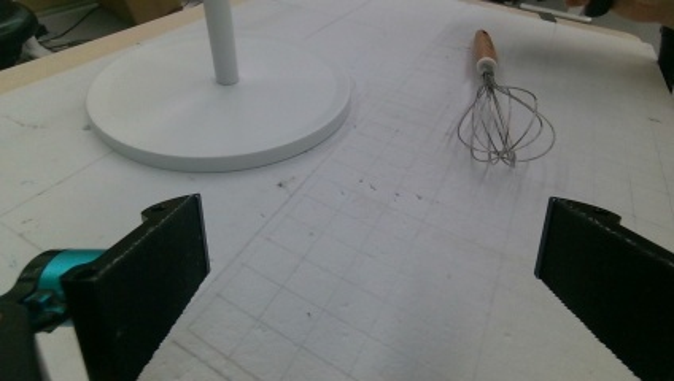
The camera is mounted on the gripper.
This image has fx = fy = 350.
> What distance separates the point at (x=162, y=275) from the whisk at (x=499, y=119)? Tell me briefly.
The distance separating the point at (x=162, y=275) and the whisk at (x=499, y=119) is roughly 296mm.
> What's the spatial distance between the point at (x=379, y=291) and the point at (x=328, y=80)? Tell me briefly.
A straight line from the point at (x=379, y=291) to the point at (x=328, y=80) would be 201mm long.
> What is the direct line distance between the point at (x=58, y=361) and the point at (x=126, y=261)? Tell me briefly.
A straight line from the point at (x=58, y=361) to the point at (x=126, y=261) would be 102mm long.
